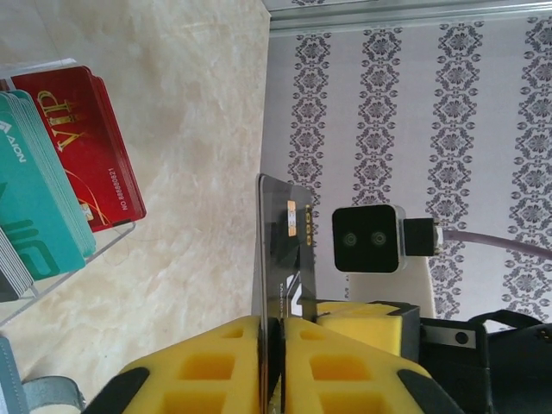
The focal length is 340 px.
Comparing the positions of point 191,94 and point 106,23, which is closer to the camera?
point 106,23

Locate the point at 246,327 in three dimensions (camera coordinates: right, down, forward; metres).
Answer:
(-0.006, 0.028, 0.082)

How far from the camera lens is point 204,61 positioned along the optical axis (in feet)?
1.361

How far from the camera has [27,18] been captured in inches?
8.08

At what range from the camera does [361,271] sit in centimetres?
20.7

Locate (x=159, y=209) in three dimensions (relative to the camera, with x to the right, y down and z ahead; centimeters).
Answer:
(-11.4, -0.1, 35.0)

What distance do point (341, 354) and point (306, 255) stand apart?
4.6 cm

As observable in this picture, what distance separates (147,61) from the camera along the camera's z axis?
312 mm

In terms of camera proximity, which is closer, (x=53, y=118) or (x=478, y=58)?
(x=53, y=118)

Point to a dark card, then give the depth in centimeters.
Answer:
(280, 236), 9.1 centimeters

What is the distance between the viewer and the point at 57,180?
16.1 cm

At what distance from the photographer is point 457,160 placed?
0.612 m

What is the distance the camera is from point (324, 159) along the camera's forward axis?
0.684 m

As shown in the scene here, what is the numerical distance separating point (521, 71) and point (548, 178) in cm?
19.0

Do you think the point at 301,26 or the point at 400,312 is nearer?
the point at 400,312

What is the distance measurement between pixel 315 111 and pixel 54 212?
594 millimetres

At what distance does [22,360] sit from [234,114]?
0.394 metres

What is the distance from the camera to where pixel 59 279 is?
0.239 metres
